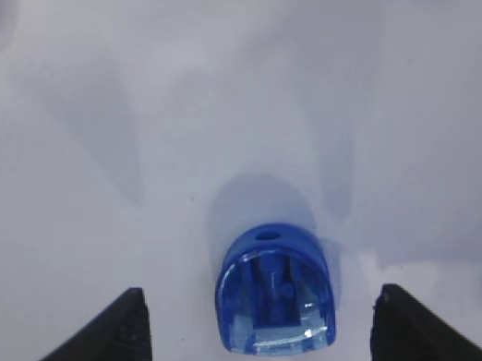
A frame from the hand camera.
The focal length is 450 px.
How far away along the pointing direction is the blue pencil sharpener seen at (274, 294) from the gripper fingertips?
1.3 cm
